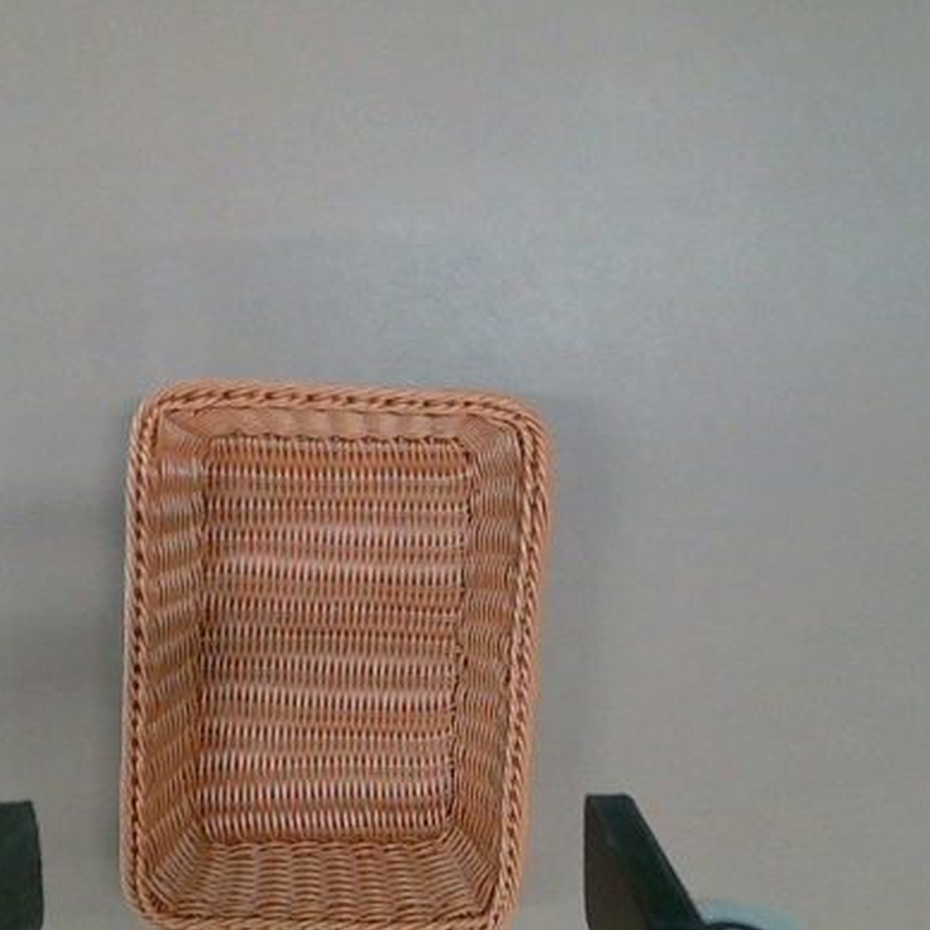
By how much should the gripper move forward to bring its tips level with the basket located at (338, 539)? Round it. 17 inches.
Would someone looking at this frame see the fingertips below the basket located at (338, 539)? Yes.
